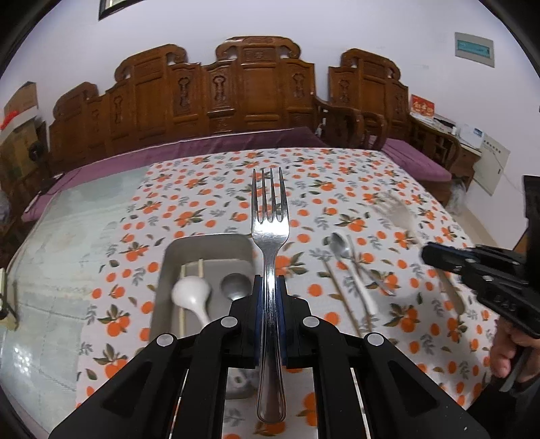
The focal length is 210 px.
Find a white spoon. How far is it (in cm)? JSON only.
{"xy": [190, 293], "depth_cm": 23.7}
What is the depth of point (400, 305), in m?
0.250
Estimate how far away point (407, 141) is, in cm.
124.7
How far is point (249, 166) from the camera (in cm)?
54.8
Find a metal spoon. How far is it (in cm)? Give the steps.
Pixel: (235, 285)
Edges: (221, 291), (249, 280)
Apparent span = sqrt((249 - 221)^2 + (291 - 280)^2) = 30 px
Actual span: about 4.1 cm
Distance = focal length * actual span / apparent span = 210 * 4.1 / 30 = 28.7 cm
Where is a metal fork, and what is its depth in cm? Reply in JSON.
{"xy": [270, 232], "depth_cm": 14.6}
